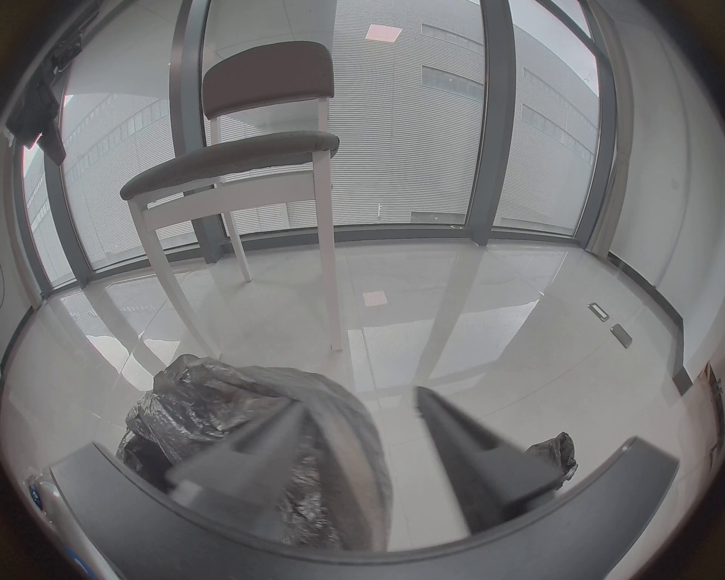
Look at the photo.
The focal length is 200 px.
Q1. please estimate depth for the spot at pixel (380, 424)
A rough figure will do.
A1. approx. 34 cm

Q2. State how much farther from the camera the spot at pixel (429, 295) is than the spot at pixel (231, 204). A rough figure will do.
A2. approx. 41 cm

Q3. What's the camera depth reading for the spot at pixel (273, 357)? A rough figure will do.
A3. approx. 45 cm

